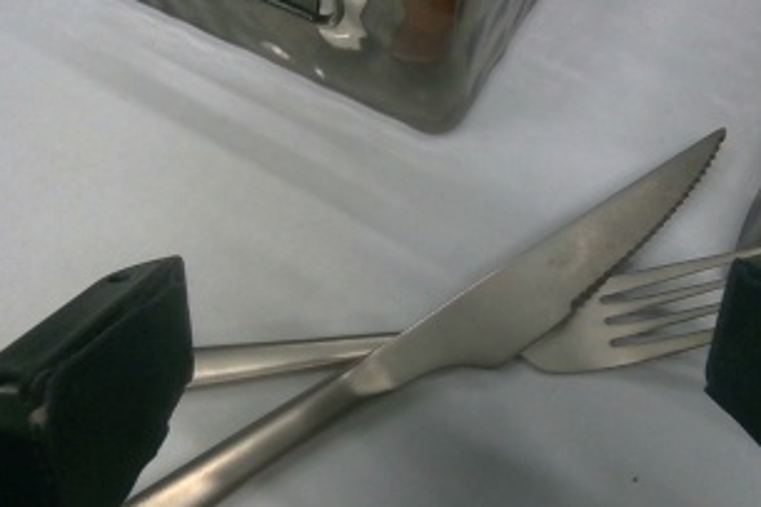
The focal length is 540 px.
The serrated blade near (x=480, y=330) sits 138 mm from the camera.
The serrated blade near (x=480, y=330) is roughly 18 mm across.
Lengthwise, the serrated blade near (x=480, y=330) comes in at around 99 mm.
